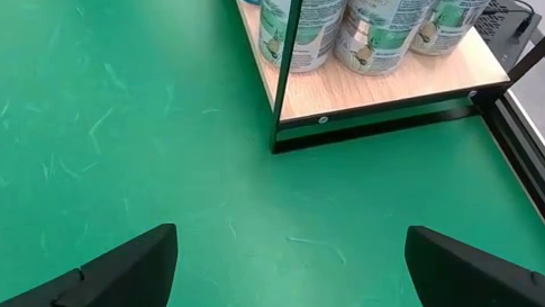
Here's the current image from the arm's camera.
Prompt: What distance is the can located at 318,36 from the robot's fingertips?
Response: ~0.19 m

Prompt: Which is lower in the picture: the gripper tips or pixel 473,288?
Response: pixel 473,288

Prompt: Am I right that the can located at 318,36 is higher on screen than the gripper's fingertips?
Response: yes

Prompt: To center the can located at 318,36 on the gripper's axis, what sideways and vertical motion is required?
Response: 0.03 m right, then 0.06 m up

